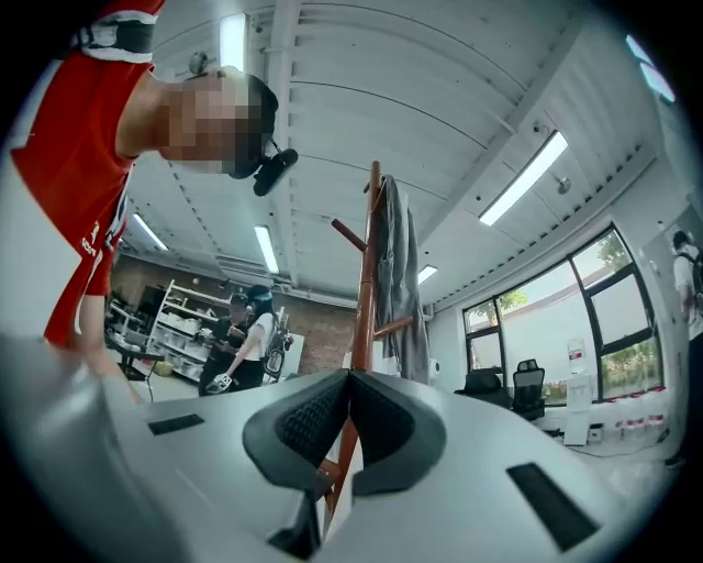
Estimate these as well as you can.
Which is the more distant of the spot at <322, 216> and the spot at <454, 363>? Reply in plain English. The farther one is the spot at <454, 363>.
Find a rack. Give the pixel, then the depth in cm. <369, 256>, 32cm
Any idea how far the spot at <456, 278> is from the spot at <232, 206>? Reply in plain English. It comes to 444cm.
